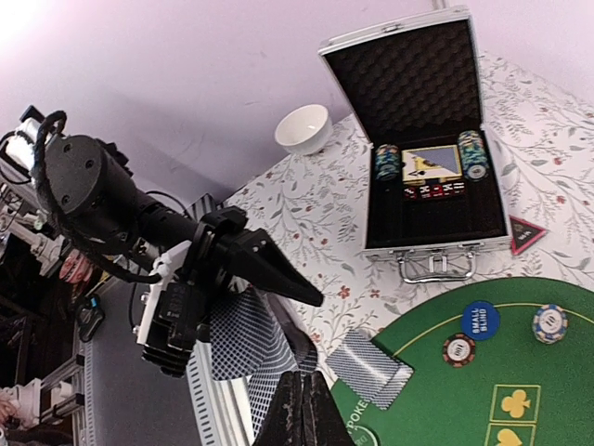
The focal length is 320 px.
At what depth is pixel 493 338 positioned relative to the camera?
0.31m

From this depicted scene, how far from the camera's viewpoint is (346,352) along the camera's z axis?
38.7 centimetres

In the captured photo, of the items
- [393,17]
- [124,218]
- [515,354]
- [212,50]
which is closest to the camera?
[124,218]

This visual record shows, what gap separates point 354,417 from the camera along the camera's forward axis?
1.095 ft

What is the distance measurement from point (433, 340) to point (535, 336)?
129 mm

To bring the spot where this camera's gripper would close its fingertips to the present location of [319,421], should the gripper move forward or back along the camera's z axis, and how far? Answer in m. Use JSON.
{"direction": "back", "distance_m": 0.029}

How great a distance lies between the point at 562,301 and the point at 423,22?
1.238 feet

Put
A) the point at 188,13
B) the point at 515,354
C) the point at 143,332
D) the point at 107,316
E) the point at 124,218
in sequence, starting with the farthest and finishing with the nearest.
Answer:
1. the point at 107,316
2. the point at 188,13
3. the point at 515,354
4. the point at 124,218
5. the point at 143,332

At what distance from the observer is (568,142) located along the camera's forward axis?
0.38m

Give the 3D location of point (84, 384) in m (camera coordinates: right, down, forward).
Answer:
(-0.535, 0.407, 0.594)

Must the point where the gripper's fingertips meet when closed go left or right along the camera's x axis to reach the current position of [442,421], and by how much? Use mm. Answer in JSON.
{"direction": "right", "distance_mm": 161}

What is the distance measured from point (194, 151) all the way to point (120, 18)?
0.33 metres

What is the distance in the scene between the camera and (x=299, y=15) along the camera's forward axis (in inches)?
21.28

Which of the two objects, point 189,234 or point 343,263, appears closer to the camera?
point 189,234

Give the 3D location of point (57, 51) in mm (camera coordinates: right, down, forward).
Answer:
(-457, -321, 417)

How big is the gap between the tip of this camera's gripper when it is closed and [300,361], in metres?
0.10

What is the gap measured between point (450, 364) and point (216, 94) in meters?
0.62

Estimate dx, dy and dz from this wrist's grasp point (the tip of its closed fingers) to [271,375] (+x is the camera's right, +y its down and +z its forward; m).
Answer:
(-0.018, 0.042, 0.084)

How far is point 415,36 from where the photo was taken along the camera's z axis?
0.33 m

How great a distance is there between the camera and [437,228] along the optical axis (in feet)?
1.37

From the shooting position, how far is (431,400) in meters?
0.30

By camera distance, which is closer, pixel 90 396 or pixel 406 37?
pixel 406 37

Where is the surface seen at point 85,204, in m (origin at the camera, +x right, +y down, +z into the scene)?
(-0.127, -0.010, 0.159)

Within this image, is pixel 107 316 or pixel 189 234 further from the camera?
pixel 107 316

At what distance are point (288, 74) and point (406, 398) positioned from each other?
0.62 metres

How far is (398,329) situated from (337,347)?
0.279 feet

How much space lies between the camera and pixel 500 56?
54.4 cm
